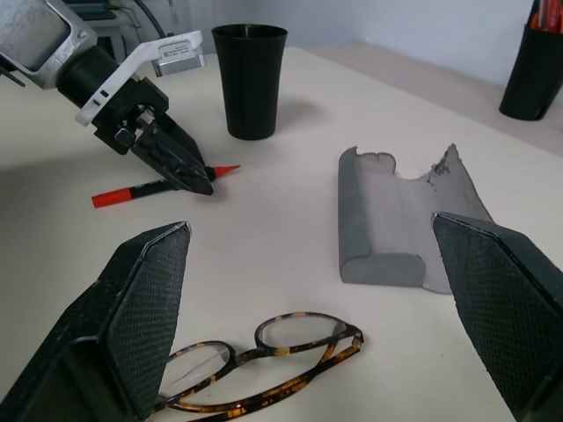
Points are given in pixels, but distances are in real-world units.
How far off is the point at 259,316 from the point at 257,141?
0.240 meters

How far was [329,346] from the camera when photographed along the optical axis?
7.73 inches

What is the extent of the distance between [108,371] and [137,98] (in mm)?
264

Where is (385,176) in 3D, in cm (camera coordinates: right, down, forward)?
(10.4, -3.4, 34.1)

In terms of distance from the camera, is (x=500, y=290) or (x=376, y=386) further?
(x=376, y=386)

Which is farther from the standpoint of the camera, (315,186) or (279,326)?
(315,186)

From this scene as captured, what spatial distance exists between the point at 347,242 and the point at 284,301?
59 mm

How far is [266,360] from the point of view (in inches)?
7.61

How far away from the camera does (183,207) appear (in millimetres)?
303

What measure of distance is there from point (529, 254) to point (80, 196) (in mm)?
338

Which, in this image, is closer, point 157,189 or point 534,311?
point 534,311

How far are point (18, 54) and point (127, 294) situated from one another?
27.1 cm

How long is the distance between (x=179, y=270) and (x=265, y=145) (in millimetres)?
321

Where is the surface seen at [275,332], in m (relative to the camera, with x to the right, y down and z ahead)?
(-0.002, 0.072, 0.206)

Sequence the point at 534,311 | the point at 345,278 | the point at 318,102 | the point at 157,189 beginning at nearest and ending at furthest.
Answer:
1. the point at 534,311
2. the point at 345,278
3. the point at 157,189
4. the point at 318,102

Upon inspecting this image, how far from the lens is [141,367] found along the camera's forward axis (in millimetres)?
67

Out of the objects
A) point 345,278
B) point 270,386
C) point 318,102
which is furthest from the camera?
point 318,102

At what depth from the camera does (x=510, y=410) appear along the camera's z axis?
0.069 metres

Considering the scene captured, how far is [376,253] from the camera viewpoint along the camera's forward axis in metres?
0.226

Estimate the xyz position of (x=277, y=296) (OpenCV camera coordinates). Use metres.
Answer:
(-0.001, 0.056, 0.228)

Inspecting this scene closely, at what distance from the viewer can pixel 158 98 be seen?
11.49 inches

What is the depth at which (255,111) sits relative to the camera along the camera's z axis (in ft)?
1.257

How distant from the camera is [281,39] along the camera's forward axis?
0.353 meters
